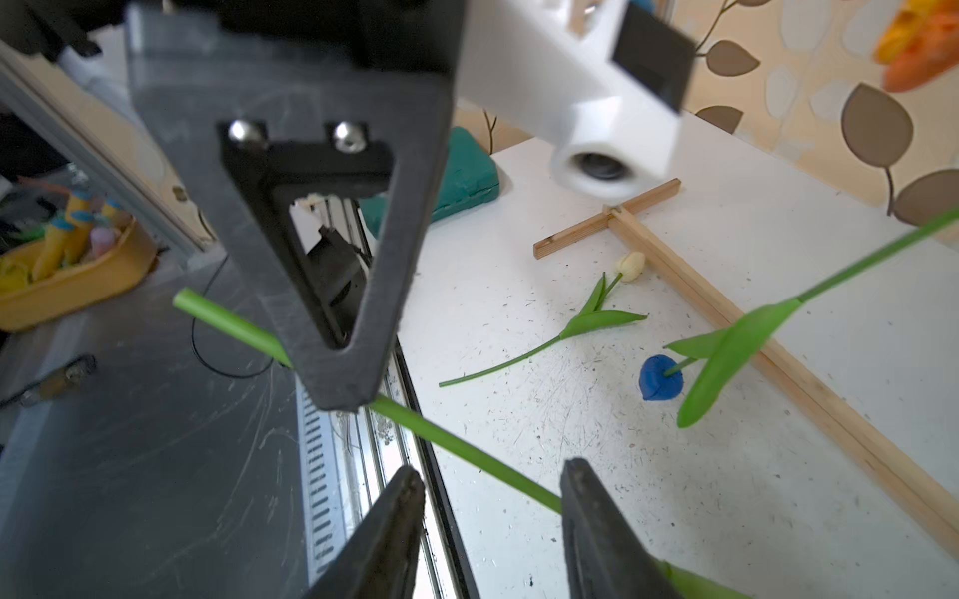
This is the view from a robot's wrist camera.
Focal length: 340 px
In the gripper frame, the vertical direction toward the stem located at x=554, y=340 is down.
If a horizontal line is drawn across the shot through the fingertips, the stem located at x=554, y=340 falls above it.
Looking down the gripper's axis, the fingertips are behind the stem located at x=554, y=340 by 29.7 cm.
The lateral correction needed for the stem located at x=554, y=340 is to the right.
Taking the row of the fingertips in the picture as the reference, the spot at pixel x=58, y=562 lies below it.
